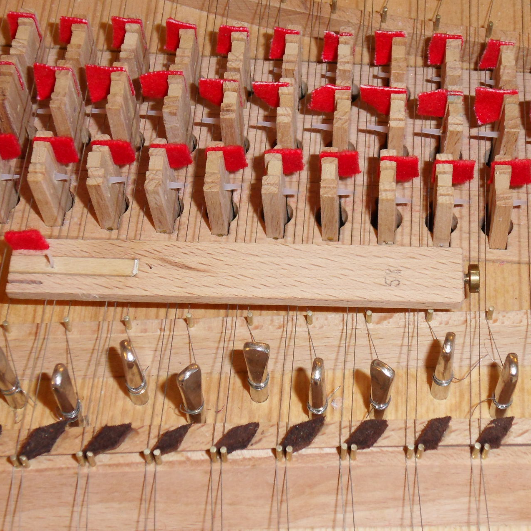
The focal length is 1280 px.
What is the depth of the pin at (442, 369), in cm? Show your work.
Edges: (453, 333), (436, 399)
True size: about 1.5 cm
Size in the image = sqrt((453 - 436)^2 + (399 - 333)^2) = 68 px
Depth = focal length * true size / size in the image = 1280 * 1.5 / 68 = 28.2 cm
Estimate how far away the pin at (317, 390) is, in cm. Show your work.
Edges: (313, 359), (318, 415)
True size: about 1.2 cm
Size in the image = sqrt((318 - 313)^2 + (415 - 359)^2) = 56 px
Depth = focal length * true size / size in the image = 1280 * 1.2 / 56 = 27.4 cm
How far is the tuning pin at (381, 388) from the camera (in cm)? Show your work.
Edges: (381, 360), (381, 418)
True size: about 1.3 cm
Size in the image = 418 - 360 = 58 px
Depth = focal length * true size / size in the image = 1280 * 1.3 / 58 = 28.7 cm
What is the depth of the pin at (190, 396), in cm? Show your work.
Edges: (190, 363), (196, 423)
True size: about 1.3 cm
Size in the image = sqrt((196 - 190)^2 + (423 - 363)^2) = 60 px
Depth = focal length * true size / size in the image = 1280 * 1.3 / 60 = 27.7 cm
